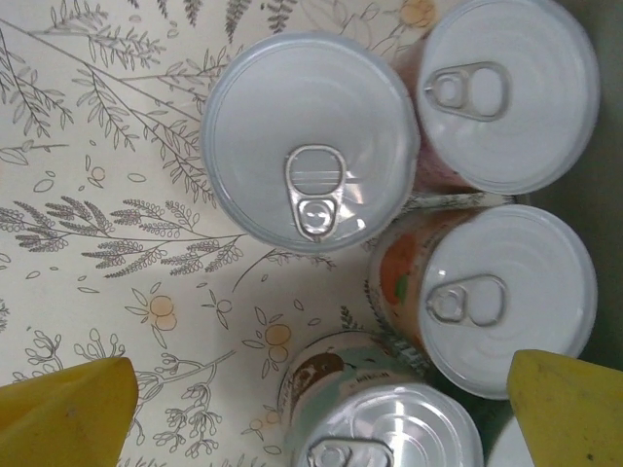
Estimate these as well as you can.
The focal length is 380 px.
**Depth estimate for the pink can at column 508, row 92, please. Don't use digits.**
Fourteen centimetres.

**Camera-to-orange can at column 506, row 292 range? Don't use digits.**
Fourteen centimetres.

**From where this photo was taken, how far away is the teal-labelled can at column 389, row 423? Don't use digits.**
Fourteen centimetres.

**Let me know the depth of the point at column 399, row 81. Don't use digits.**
Thirteen centimetres.

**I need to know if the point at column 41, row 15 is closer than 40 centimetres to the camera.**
Yes.

